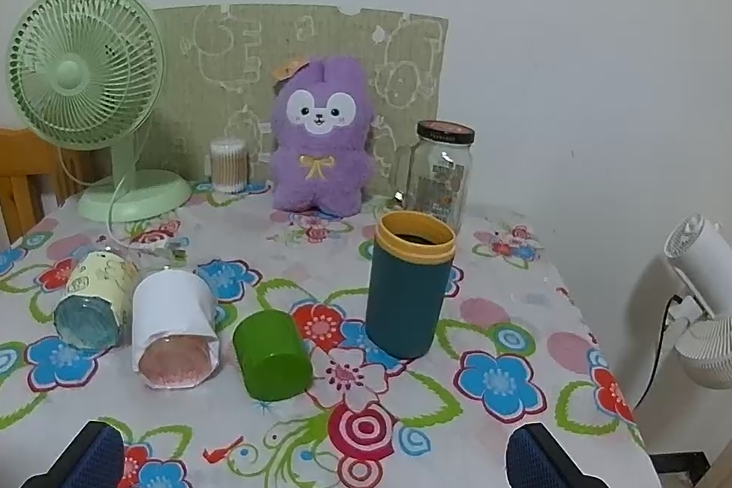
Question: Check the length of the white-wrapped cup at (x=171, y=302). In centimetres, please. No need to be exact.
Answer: 9 centimetres

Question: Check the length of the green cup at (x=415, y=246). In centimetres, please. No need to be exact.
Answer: 12 centimetres

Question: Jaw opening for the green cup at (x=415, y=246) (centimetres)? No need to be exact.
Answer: 6 centimetres

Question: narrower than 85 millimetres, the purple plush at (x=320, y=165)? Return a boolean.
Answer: false

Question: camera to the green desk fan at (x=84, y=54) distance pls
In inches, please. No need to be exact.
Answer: 17 inches

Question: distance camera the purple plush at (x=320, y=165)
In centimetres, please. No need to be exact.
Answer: 58 centimetres

